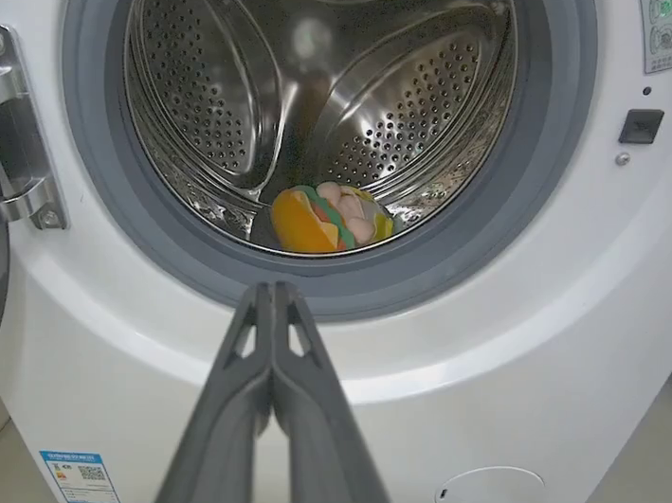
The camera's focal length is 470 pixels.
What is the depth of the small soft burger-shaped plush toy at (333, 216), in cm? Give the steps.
Physical span ≈ 14.7 cm
Edges: (273, 225), (383, 209)
Span in the image = sqrt((383 - 273)^2 + (225 - 209)^2) = 111 px
Depth = focal length * physical span / span in the image = 470 * 14.7 / 111 = 62.2 cm
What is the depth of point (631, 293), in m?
0.341
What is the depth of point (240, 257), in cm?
44.7
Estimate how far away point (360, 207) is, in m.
0.609
